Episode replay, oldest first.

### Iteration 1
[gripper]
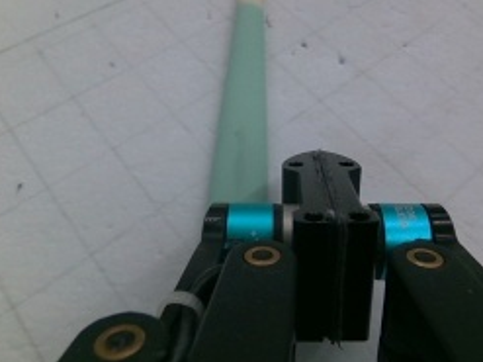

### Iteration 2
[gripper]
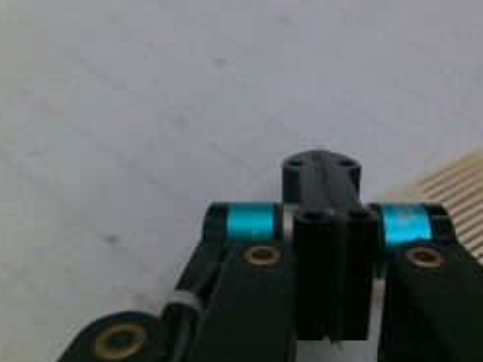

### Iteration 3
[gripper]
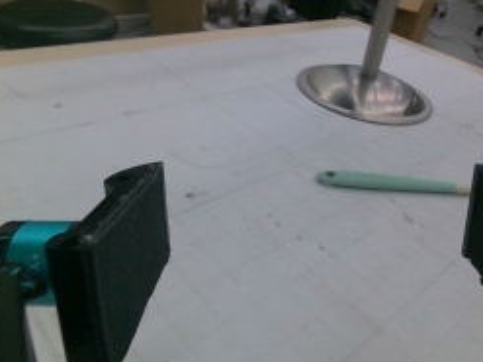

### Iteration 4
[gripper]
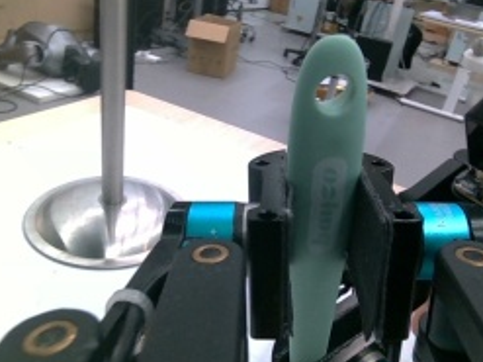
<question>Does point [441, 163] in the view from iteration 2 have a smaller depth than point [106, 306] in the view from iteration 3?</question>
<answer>nope</answer>
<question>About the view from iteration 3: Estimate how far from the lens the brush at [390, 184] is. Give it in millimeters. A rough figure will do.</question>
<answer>304 millimetres</answer>
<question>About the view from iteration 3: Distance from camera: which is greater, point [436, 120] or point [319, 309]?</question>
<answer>point [436, 120]</answer>
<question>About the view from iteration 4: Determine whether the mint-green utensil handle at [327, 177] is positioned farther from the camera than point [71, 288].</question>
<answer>nope</answer>
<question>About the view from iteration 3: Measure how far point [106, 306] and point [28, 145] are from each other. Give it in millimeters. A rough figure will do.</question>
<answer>268 millimetres</answer>
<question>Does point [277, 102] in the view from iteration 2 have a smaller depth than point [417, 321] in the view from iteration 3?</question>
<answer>yep</answer>
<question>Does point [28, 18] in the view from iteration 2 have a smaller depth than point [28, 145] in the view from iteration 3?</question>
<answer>yep</answer>
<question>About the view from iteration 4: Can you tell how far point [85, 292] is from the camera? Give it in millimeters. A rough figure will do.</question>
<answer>336 millimetres</answer>
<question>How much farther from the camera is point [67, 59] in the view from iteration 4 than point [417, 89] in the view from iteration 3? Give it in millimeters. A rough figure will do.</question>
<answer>1871 millimetres</answer>
